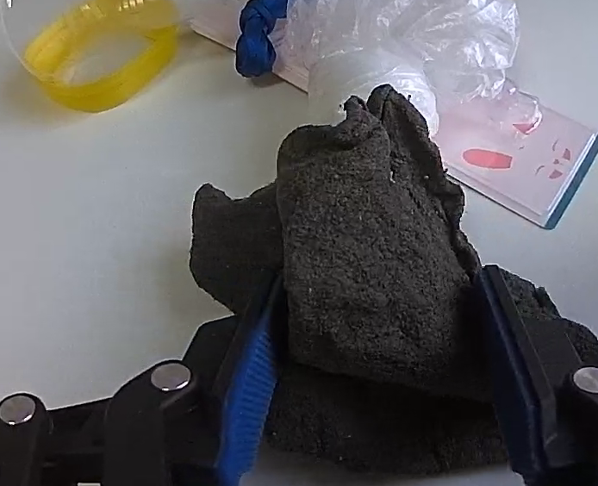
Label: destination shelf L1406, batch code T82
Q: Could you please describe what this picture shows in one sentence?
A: A gripper with two blue-lined jaws is around a crumpled dark grey cloth on a pale surface, with a yellow ring-shaped item, a knotted blue item, clear plastic and a flat pink item behind it.
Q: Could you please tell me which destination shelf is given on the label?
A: The destination shelf is L1406.
Q: Estimate the camera's range to the pink card seen at (512, 164). (Unit: mm) Format: JSON
A: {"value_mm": 171}
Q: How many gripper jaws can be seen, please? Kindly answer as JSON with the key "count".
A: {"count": 2}
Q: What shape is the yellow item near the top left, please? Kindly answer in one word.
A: Ring
Q: what is distance of the spot at pixel (461, 409) to the camera
(Unit: mm) Format: JSON
A: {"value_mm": 114}
Q: the spot at pixel (583, 90) vs the dark grey rag seen at (374, 258), which is further away
Format: JSON
A: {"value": "spot at pixel (583, 90)"}
